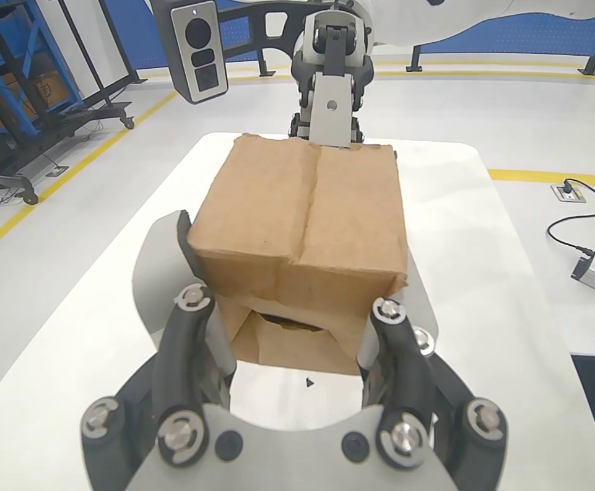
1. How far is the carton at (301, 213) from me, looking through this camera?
0.108 m
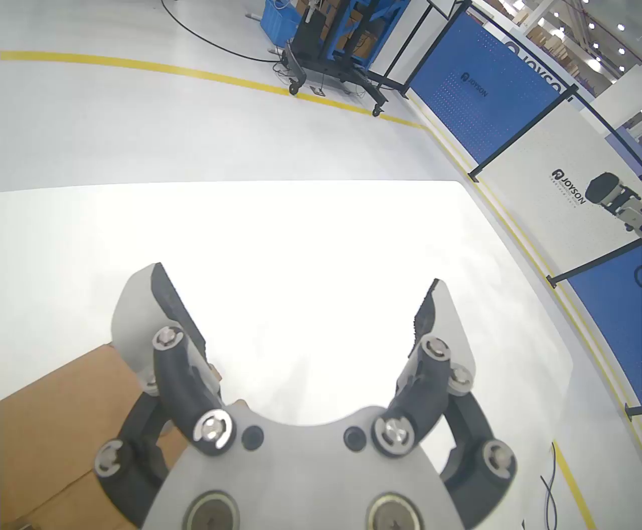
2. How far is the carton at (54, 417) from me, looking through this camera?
0.139 m
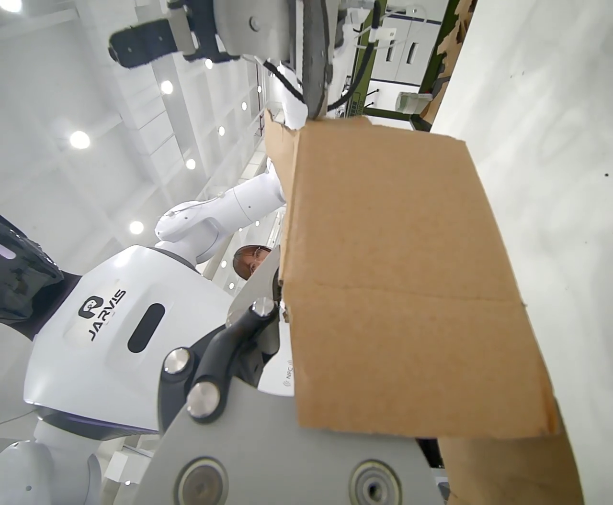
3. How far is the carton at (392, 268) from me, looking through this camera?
0.064 m
